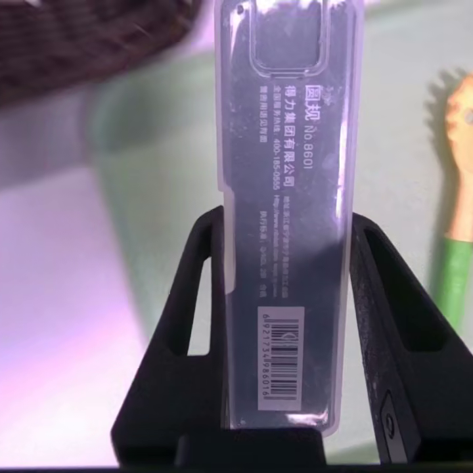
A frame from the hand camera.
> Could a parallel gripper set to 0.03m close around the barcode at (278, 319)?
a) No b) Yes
b
